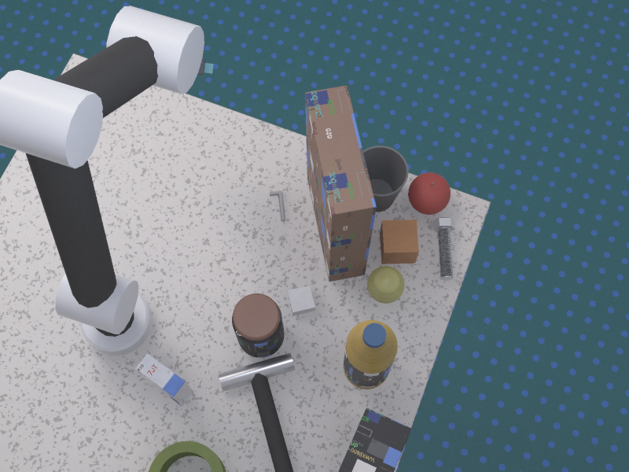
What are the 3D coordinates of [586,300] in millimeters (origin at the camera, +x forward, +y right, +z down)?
(2271, 735, 175)

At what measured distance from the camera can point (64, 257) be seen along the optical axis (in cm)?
102.5

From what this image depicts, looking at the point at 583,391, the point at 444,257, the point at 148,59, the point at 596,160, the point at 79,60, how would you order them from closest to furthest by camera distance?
the point at 148,59
the point at 444,257
the point at 79,60
the point at 583,391
the point at 596,160

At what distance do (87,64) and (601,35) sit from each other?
2.07 metres

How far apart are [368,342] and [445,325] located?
0.805ft

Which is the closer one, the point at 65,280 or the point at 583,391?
the point at 65,280

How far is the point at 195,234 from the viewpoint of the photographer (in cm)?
133.4

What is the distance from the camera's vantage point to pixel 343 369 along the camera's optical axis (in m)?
1.25

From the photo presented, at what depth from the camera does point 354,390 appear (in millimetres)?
1246

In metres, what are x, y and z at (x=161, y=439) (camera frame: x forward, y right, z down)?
(1.222, -0.222, 0.295)

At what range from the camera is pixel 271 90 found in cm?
250.4

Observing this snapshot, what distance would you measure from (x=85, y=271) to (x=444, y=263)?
1.783ft

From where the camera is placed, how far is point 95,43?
2563 millimetres

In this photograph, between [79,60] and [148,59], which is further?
[79,60]

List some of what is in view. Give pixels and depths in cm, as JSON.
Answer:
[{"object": "box", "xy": [339, 182], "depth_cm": 106.3}, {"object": "block", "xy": [301, 300], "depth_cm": 127.6}]

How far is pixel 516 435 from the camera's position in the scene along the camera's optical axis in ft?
7.04

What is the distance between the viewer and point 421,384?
1.25 metres

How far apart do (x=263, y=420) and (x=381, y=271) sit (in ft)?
0.91
